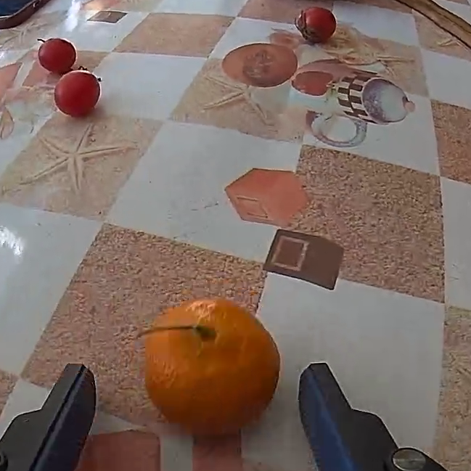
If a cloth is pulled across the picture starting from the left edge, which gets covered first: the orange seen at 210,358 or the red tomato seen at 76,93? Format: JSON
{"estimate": "the red tomato"}
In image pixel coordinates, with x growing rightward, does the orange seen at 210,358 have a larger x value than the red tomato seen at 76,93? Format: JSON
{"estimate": "yes"}
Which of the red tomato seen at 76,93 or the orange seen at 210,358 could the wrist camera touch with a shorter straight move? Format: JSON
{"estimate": "the orange"}
